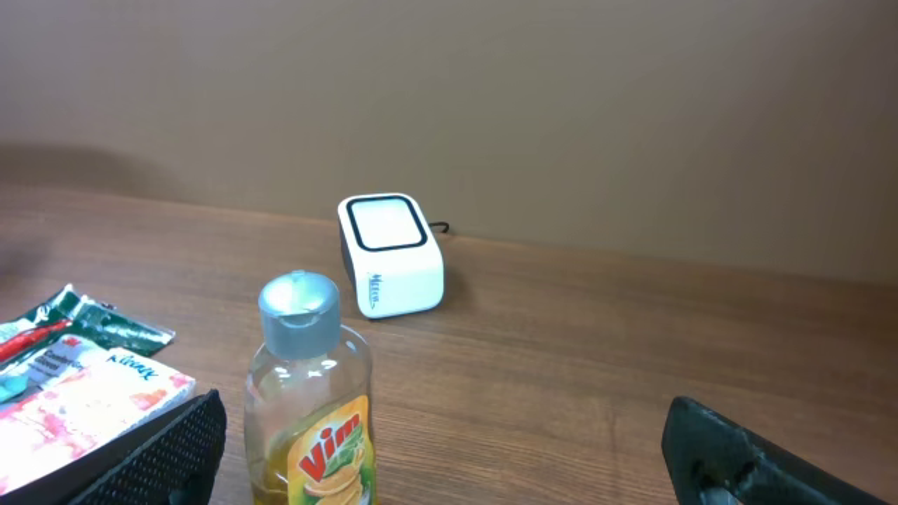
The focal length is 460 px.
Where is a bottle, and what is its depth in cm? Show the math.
Position in the image: (306, 414)
Opposite edges: (247, 391), (369, 386)
Size in the image = √((369 - 247)² + (391 - 386)²) = 122 px
Actual size ≈ 5.2 cm
Depth = focal length × actual size / size in the image = 460 × 5.2 / 122 = 19.6 cm
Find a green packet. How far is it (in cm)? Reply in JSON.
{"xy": [61, 335], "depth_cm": 38.1}
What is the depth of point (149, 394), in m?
0.201
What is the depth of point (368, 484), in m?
0.231
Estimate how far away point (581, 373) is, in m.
0.392
